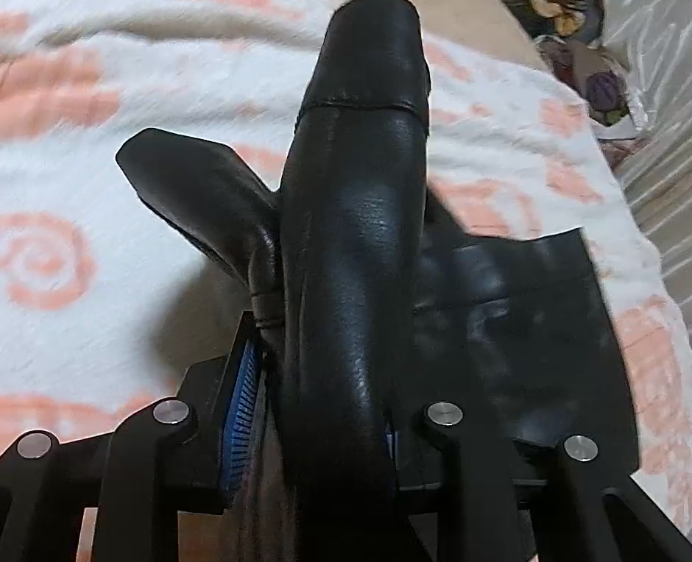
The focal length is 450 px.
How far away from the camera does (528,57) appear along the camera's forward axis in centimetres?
76.6

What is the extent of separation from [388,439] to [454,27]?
73.7 centimetres

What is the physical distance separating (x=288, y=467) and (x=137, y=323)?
0.186 m

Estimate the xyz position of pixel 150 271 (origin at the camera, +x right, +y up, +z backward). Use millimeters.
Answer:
(-112, 3, -244)

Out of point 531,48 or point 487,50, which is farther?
point 531,48

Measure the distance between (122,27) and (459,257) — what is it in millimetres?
316

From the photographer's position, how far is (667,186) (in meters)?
1.402

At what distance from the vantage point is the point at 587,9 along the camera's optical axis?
147.9 centimetres

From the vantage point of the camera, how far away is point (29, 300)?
0.644ft

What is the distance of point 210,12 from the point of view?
32.5 centimetres

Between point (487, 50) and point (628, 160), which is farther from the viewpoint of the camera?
point (628, 160)

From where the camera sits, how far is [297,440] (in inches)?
2.86

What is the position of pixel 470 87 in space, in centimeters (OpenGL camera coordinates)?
(16.5, 24.4, -53.2)

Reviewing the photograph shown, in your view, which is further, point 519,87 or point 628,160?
point 628,160

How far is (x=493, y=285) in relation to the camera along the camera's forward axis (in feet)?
1.089

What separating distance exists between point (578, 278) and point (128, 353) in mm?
370

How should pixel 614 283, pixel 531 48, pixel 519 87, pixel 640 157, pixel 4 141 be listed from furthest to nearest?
1. pixel 640 157
2. pixel 531 48
3. pixel 519 87
4. pixel 614 283
5. pixel 4 141

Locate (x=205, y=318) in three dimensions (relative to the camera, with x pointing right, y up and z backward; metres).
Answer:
(-0.080, -0.023, -0.251)

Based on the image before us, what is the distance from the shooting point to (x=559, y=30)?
4.926 ft

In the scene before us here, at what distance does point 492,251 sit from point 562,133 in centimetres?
42.0

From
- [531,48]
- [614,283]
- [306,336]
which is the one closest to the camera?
[306,336]

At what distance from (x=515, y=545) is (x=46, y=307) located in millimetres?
235

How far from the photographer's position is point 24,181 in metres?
0.213
